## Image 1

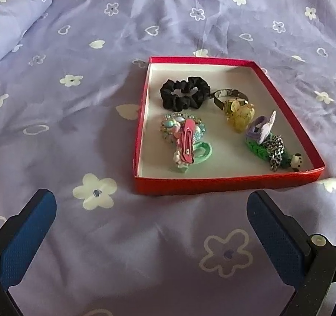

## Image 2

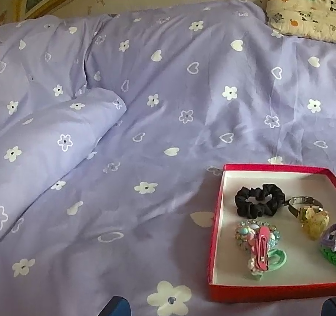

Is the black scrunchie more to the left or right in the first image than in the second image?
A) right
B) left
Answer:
B) left
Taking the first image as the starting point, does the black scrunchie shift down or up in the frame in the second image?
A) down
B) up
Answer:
A) down
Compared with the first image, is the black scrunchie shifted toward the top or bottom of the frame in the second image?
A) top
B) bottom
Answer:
B) bottom
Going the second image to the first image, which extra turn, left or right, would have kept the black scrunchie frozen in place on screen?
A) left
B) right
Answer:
A) left
